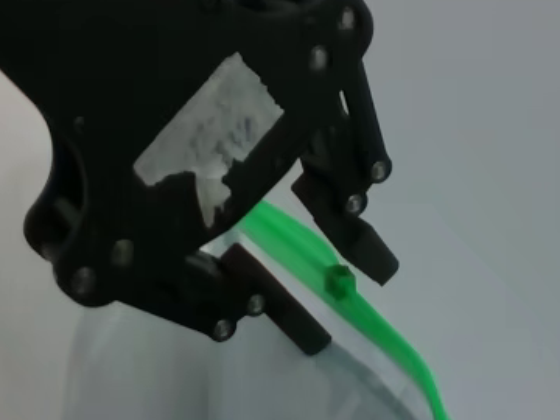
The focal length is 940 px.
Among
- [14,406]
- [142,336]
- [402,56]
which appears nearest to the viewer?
[14,406]

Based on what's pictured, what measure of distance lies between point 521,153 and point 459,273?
0.064 meters

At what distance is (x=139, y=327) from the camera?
410mm

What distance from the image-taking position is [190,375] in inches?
16.36

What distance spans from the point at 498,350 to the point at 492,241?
51 mm

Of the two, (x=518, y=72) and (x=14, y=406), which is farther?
(x=518, y=72)

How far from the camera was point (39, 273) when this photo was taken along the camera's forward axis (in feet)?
1.240

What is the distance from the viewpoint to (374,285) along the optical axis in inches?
19.21

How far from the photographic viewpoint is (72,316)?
1.252 feet

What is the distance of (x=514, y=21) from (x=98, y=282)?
33.2 centimetres

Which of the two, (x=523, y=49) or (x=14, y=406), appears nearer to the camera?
(x=14, y=406)

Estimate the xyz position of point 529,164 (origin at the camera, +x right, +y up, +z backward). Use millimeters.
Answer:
(116, 21, -444)

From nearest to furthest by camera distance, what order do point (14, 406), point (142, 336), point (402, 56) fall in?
point (14, 406)
point (142, 336)
point (402, 56)

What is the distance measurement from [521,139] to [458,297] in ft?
0.265

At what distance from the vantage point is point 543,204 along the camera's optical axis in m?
0.436

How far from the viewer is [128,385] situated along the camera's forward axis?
0.389m

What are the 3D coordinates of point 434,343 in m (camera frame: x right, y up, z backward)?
(0.075, -0.064, -0.461)

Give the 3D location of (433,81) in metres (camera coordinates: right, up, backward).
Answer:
(0.078, 0.065, -0.482)

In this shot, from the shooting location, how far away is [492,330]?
0.442 meters

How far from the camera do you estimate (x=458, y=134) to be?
46.9 cm

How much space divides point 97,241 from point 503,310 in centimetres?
30.0

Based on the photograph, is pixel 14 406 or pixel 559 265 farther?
pixel 559 265
